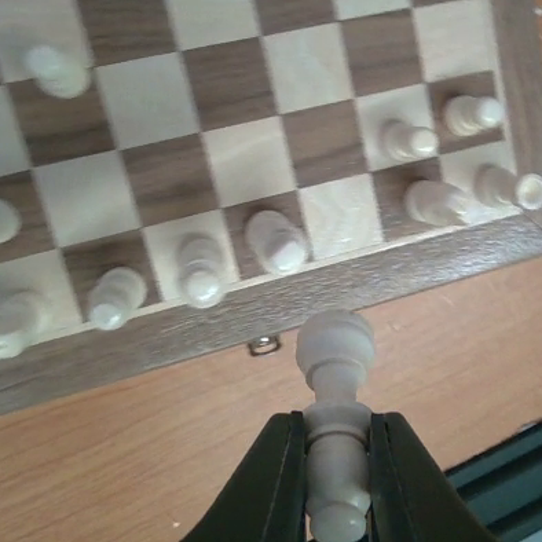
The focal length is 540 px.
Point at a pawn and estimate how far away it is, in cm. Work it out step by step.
Location: (471, 116)
Endpoints: (474, 98), (474, 134)
Apparent size = 134 - 98 = 36 px
True size ~ 1.4 cm
Depth = focal length * true size / apparent size = 540 * 1.4 / 36 = 21.0 cm
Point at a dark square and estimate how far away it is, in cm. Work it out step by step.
Location: (227, 72)
Endpoints: (221, 44), (238, 122)
Apparent size = sqrt((238 - 221)**2 + (122 - 44)**2) = 80 px
True size ~ 2.9 cm
Depth = focal length * true size / apparent size = 540 * 2.9 / 80 = 19.6 cm
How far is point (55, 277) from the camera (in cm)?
19.9
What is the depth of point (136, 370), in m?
0.211
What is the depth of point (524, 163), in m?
0.233
